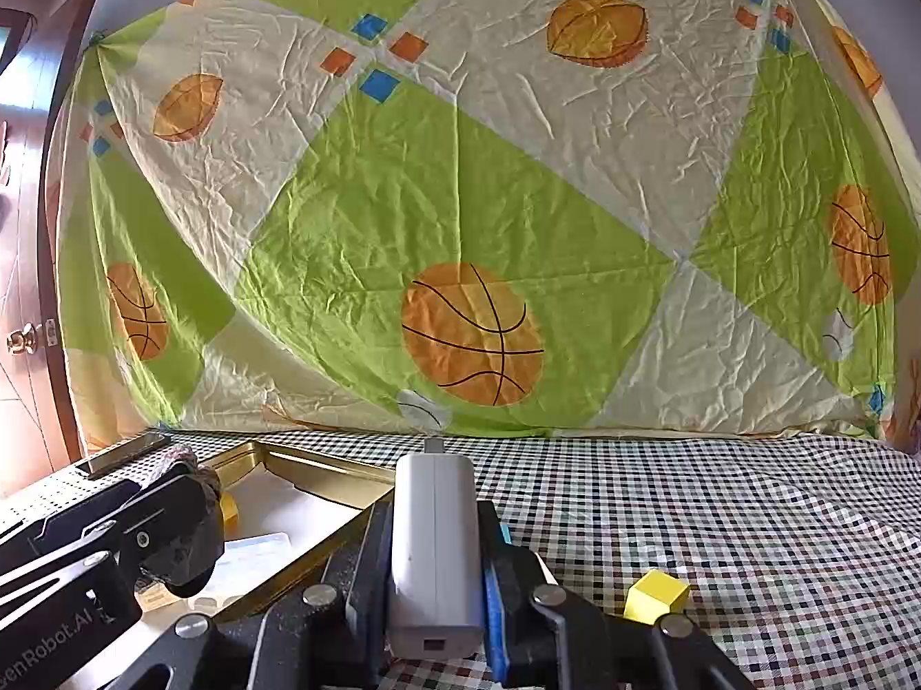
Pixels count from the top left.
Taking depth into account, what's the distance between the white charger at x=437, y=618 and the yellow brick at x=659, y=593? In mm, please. About 176 millimeters.
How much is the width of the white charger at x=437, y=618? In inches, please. About 0.8 inches.
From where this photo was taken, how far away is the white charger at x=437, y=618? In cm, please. About 8.1 centimeters.
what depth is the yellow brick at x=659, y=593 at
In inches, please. About 7.5 inches.
